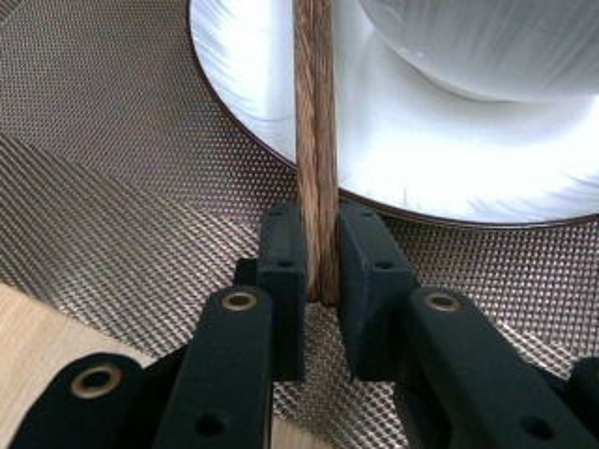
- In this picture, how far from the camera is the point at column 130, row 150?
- Approximately 152 mm.
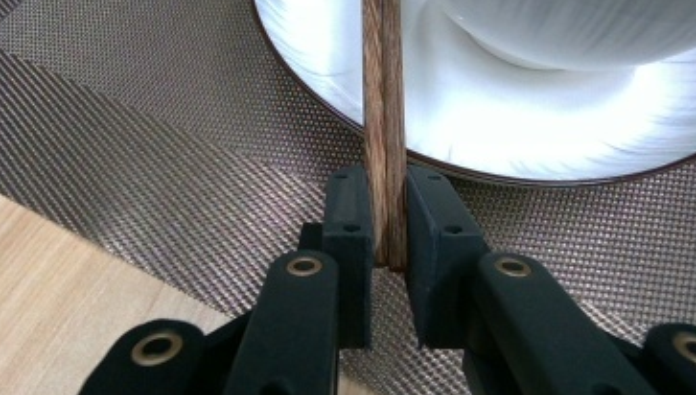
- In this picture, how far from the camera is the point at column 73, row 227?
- Approximately 138 mm.
